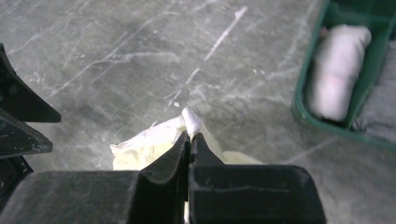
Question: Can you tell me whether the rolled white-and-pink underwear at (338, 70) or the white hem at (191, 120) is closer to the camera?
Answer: the white hem

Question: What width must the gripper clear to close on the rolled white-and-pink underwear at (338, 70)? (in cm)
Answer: 4.5 cm

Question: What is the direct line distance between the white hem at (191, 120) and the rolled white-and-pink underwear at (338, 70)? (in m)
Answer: 0.163 m

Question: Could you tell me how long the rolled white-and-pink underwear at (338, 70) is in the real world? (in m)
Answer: 0.101 m

